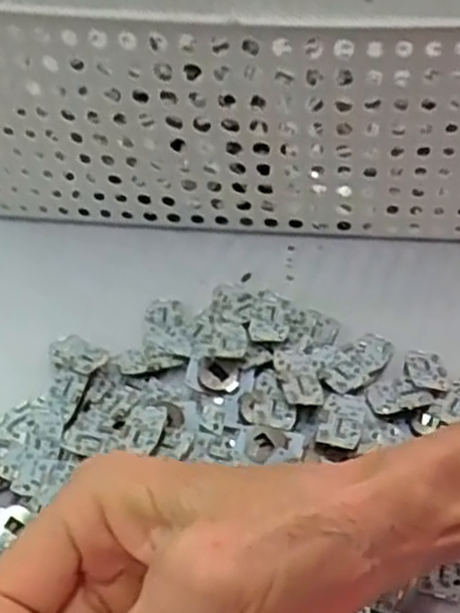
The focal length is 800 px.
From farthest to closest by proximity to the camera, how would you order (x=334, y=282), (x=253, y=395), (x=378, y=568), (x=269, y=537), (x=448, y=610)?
(x=334, y=282)
(x=253, y=395)
(x=448, y=610)
(x=378, y=568)
(x=269, y=537)

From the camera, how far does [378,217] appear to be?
1.382 ft

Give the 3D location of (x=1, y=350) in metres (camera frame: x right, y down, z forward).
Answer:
(-0.108, 0.023, 0.395)

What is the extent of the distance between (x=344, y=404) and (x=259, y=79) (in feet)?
0.47

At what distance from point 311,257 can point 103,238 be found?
0.11 m

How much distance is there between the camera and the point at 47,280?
1.411 ft

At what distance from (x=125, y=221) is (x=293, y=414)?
17.2 cm

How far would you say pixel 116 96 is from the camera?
0.39 m

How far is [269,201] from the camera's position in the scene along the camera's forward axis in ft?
1.39

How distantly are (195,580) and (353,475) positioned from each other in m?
0.06

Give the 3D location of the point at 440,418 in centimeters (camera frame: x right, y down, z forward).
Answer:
(9.3, 4.9, 34.2)

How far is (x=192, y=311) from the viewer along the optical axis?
40.5cm

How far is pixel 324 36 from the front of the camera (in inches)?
13.30

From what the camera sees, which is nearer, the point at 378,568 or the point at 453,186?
the point at 378,568

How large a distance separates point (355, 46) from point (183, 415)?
0.17 metres

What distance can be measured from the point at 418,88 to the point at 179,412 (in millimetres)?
170

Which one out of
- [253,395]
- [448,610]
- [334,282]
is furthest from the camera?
[334,282]

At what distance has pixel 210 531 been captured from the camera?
193 mm

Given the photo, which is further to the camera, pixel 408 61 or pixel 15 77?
pixel 15 77

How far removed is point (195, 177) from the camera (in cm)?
41.6

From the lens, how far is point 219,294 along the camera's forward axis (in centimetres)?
40.0

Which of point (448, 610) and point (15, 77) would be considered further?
point (15, 77)

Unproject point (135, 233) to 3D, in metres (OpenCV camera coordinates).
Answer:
(-0.050, -0.037, 0.452)
